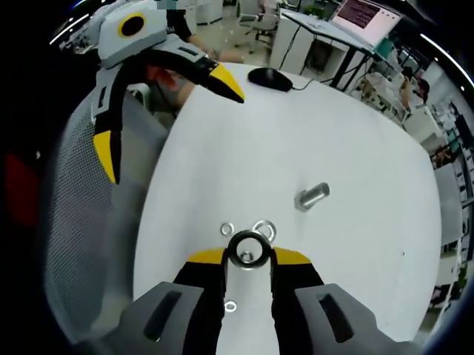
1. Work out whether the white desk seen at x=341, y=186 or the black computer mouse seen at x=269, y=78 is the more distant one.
The black computer mouse.
